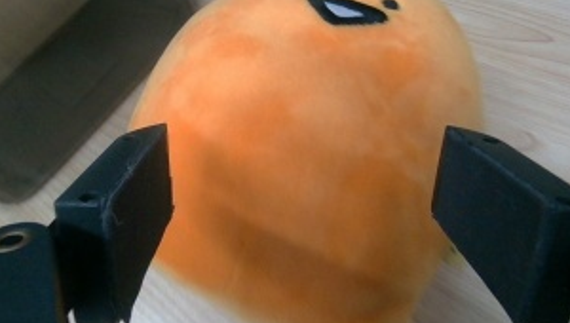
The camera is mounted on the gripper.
Operator: Which is the more faraway one, point [168, 308] or the plush at pixel [306, 97]?
(A) point [168, 308]
(B) the plush at pixel [306, 97]
Robot: (A) point [168, 308]
Operator: Which is the more faraway one, point [75, 16] or point [291, 206]?
(A) point [75, 16]
(B) point [291, 206]
Robot: (A) point [75, 16]
Operator: Which is the more faraway one, point [331, 151] or point [94, 80]?
(A) point [94, 80]
(B) point [331, 151]
Robot: (A) point [94, 80]
Operator: From where this photo was taken, how far away is point [561, 19]?
(A) 39.1 centimetres
(B) 22.6 centimetres
(C) 67.8 centimetres
Robot: (B) 22.6 centimetres
Operator: Estimate the distance between the camera and point [196, 310].
(A) 20.0 centimetres
(B) 41.9 centimetres
Robot: (A) 20.0 centimetres
